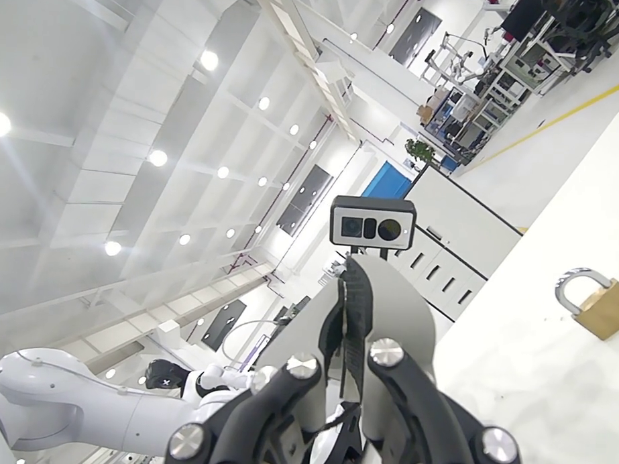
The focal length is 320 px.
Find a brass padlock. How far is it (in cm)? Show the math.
Pixel: (609, 307)
Edge pixels: (578, 322), (612, 280)
Size in the image = √((612 − 578)² + (322 − 280)²) = 54 px
Actual size ≈ 4.2 cm
Depth = focal length × actual size / size in the image = 320 × 4.2 / 54 = 24.9 cm
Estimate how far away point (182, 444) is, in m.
0.076
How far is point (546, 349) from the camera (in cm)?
32.0
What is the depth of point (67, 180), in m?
3.498
